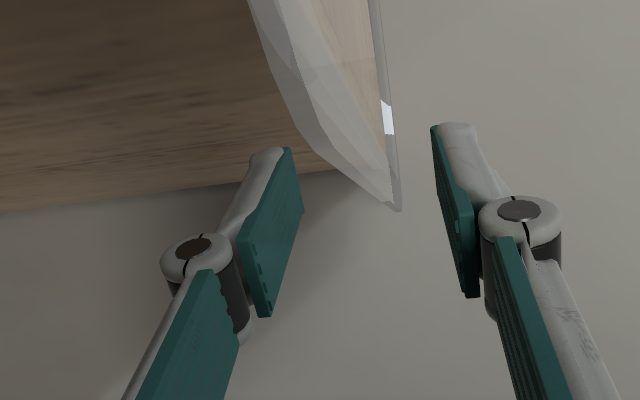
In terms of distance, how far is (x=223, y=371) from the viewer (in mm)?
125

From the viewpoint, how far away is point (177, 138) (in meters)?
0.295

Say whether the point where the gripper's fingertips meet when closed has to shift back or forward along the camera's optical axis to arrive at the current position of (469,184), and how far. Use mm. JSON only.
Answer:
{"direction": "back", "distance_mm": 34}

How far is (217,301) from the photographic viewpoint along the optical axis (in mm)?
128

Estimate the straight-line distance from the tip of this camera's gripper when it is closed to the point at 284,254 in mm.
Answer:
30

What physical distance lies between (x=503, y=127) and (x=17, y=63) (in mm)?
373

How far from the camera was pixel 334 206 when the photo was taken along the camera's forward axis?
0.480 metres

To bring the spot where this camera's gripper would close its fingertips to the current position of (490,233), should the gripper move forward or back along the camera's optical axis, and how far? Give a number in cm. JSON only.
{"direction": "back", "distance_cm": 5.2}

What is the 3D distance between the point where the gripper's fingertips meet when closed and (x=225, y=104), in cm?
9.4

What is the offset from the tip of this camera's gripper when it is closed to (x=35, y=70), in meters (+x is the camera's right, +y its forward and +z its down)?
(-0.100, 0.005, -0.038)

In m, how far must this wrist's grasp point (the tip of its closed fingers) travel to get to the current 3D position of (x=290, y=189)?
0.023

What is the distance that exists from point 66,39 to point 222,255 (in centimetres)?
7.7

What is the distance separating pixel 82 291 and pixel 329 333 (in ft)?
0.744

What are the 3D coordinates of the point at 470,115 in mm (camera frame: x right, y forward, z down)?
(121, 464, -68)

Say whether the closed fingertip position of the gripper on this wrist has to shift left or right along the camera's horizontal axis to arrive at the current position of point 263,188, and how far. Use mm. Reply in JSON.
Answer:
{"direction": "left", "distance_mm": 28}

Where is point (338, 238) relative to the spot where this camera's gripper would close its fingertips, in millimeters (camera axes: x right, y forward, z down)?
(3, 305, 33)

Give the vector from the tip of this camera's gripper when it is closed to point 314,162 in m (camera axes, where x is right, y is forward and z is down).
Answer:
(-0.017, 0.257, -0.027)

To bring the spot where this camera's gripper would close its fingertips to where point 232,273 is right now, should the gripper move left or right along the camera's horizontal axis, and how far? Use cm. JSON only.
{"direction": "left", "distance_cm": 3.3}

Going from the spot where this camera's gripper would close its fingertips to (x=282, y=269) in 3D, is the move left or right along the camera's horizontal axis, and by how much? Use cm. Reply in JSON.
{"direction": "left", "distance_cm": 2.3}

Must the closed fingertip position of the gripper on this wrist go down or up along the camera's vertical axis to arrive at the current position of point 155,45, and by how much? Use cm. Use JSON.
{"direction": "up", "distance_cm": 4.4}
